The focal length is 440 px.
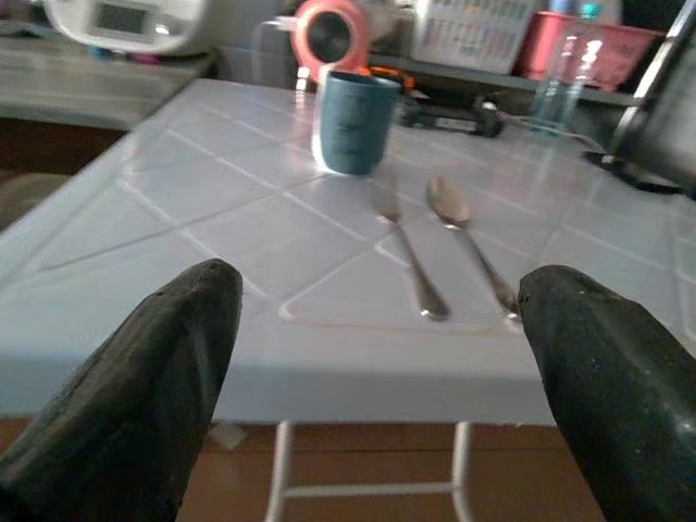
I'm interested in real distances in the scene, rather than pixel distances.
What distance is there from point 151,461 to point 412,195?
402 millimetres

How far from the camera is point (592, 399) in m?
0.073

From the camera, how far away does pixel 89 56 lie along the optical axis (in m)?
0.825

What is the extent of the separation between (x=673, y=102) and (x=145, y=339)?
117.1 centimetres

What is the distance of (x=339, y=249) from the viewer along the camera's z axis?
1.056ft

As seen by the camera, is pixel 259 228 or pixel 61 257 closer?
pixel 61 257

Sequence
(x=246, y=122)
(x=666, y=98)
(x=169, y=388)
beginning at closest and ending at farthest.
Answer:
1. (x=169, y=388)
2. (x=246, y=122)
3. (x=666, y=98)

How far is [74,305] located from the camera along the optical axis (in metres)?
0.223

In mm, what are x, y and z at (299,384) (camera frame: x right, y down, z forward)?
(-24, 63, 215)

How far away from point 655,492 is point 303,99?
0.808 meters

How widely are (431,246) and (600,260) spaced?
159 mm

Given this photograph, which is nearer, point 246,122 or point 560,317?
point 560,317

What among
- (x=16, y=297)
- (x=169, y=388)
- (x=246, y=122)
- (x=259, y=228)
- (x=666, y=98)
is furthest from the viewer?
(x=666, y=98)

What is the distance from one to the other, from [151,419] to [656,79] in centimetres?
118.1

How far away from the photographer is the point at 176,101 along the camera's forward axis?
64.5cm

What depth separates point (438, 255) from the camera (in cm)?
33.8

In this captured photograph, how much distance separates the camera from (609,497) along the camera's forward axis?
0.070 metres

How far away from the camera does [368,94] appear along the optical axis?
0.406m

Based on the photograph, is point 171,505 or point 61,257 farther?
point 61,257

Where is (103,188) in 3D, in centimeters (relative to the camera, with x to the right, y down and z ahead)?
(-19.4, -5.3, 34.8)

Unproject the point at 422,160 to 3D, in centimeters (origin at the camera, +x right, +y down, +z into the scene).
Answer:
(9.4, -12.1, 55.8)

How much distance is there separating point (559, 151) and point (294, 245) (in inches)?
24.82

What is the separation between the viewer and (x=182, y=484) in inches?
2.85
